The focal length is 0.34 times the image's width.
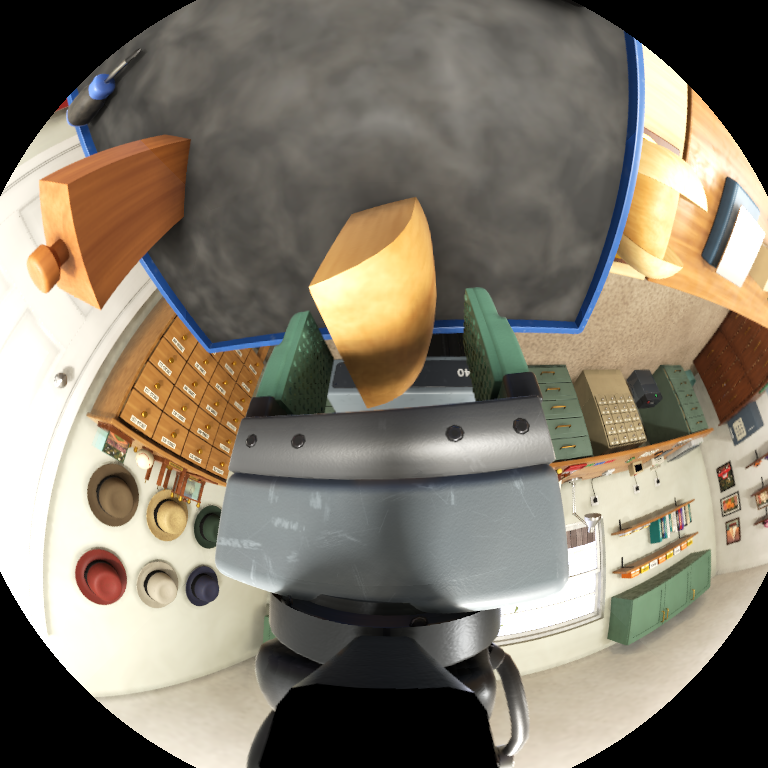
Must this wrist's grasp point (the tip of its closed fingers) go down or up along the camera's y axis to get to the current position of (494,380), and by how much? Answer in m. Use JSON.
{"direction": "down", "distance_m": 0.028}

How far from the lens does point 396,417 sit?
6.8 centimetres

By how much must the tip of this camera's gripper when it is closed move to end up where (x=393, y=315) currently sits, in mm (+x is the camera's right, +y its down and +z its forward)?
(0, 1, -23)

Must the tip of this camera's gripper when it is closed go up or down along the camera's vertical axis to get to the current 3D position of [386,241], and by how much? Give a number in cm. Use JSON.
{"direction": "up", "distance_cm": 3.0}

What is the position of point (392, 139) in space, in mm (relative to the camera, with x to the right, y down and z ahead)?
(5, -156, 112)

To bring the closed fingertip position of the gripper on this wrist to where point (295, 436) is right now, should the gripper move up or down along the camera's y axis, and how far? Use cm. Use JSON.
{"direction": "down", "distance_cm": 4.4}

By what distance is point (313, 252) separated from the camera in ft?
0.62

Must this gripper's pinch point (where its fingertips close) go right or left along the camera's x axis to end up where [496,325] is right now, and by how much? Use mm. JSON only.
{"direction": "right", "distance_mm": 39}

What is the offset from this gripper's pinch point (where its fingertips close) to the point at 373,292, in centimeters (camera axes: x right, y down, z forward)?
(-0.8, -0.6, -3.3)

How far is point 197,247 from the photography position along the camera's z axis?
174 millimetres

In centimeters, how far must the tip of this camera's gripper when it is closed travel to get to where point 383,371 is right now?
2.3

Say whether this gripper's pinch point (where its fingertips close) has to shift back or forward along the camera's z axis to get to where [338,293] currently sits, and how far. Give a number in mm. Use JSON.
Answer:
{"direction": "back", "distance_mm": 37}

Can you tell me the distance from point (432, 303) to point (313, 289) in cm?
6.7

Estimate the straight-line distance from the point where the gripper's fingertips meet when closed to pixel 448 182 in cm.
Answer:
11.6

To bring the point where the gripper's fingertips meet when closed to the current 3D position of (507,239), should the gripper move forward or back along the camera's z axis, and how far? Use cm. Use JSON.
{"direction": "forward", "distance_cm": 3.5}

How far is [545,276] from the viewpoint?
18.4cm

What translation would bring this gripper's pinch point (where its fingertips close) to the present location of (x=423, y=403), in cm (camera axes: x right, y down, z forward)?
(6.4, 6.3, 31.0)

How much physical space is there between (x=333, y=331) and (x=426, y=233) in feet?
0.29

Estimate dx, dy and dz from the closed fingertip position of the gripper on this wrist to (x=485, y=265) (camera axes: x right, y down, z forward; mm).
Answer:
(81, -69, 59)

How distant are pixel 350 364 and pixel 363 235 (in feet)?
0.21
